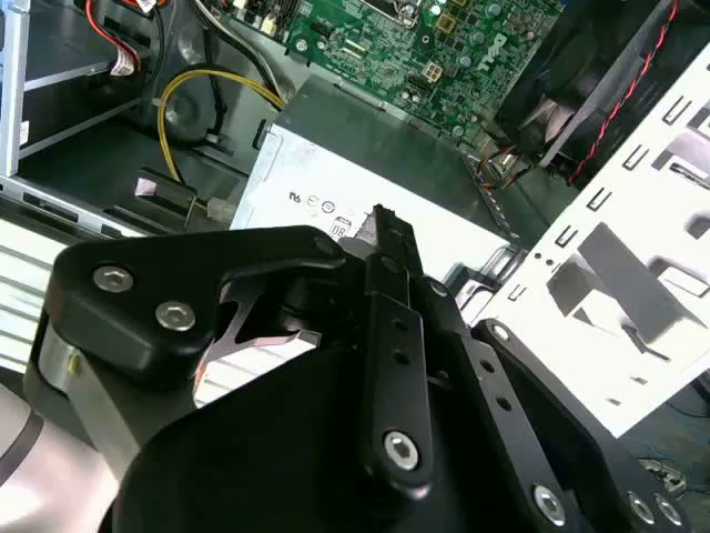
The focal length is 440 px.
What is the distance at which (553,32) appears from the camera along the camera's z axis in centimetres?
25.3

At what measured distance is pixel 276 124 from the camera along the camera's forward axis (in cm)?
20.1

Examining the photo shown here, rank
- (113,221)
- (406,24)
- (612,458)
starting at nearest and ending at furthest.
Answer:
(612,458) → (113,221) → (406,24)

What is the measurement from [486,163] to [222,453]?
11.16 inches

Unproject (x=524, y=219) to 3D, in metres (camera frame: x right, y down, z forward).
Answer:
(0.100, -0.026, 0.258)

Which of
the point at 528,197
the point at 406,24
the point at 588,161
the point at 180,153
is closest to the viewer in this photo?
the point at 588,161

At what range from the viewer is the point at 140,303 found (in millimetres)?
75

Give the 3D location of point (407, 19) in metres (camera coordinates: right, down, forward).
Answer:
(0.037, -0.165, 0.295)

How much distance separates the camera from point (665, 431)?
1.724 meters

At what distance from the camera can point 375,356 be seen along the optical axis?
8.2 centimetres

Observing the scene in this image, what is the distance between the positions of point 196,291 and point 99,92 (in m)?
0.257

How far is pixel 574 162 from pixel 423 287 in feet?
0.404

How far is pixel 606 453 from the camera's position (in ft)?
0.289

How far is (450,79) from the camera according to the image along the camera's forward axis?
1.040ft

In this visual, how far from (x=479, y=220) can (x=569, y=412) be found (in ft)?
0.480

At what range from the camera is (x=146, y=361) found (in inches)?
2.77

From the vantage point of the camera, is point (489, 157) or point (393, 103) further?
point (393, 103)

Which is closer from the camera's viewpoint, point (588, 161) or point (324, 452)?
point (324, 452)

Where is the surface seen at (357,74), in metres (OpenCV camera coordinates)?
(0.003, -0.137, 0.319)

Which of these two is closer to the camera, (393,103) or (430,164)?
(430,164)

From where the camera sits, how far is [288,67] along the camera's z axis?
12.84 inches

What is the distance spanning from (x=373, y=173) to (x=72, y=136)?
0.683ft
